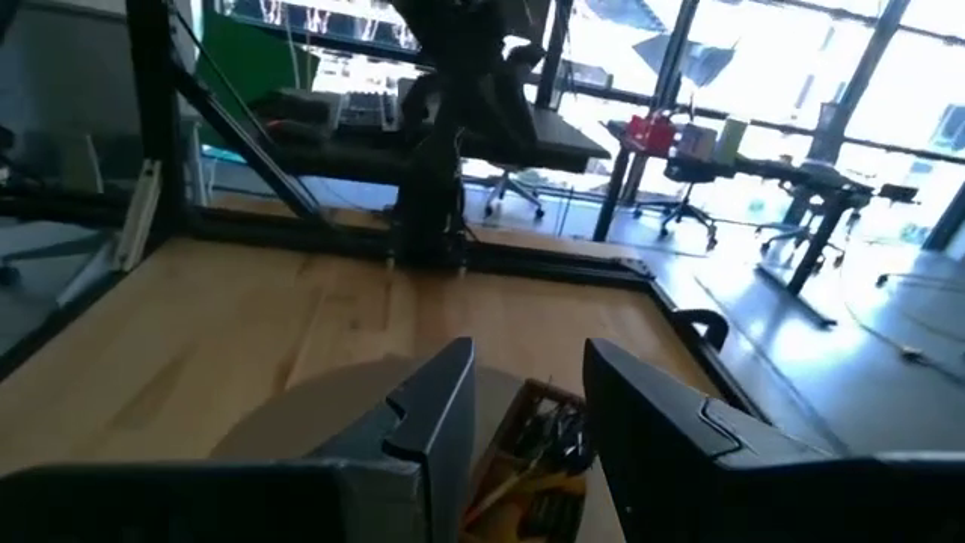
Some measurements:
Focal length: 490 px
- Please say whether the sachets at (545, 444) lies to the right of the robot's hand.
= Yes.
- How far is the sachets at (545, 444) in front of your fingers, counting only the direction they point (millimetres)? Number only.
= 221
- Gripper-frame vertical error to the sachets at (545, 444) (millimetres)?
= 209 down
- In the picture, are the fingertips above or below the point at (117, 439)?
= Above.
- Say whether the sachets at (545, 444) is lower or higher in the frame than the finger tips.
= Lower.
